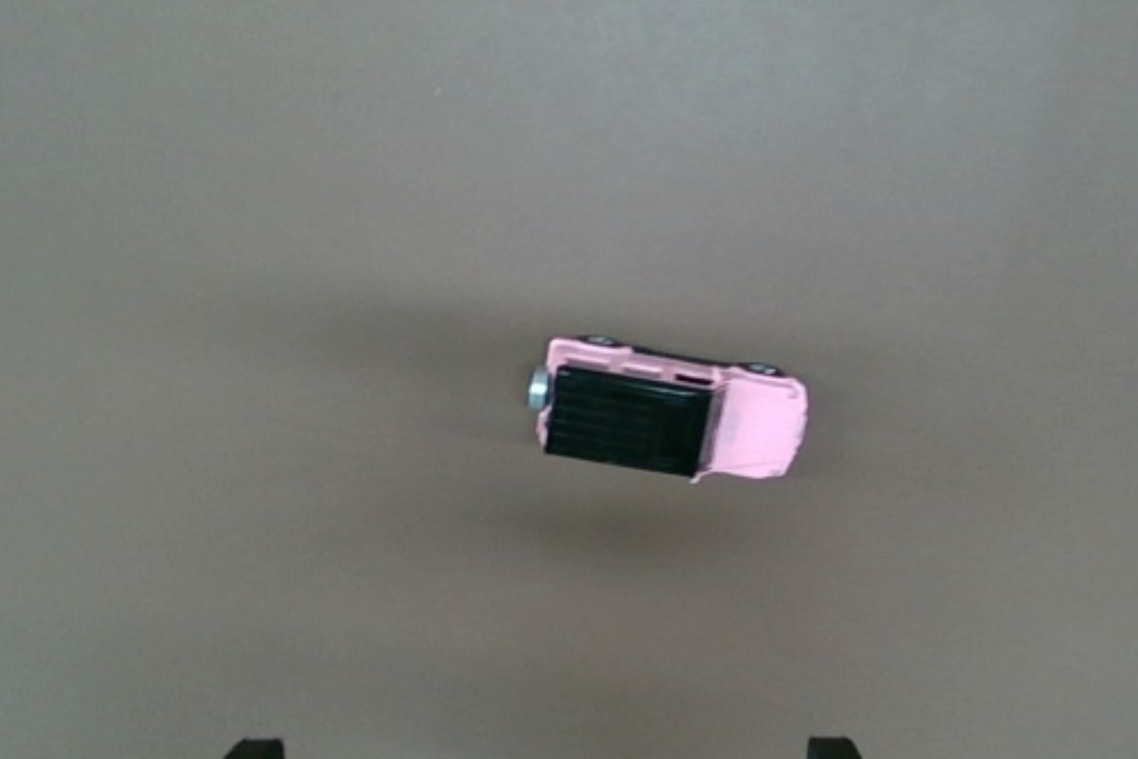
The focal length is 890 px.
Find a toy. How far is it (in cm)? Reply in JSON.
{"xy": [626, 406], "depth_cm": 39.1}
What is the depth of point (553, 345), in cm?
41.9
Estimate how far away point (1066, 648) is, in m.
0.474
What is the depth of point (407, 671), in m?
0.486
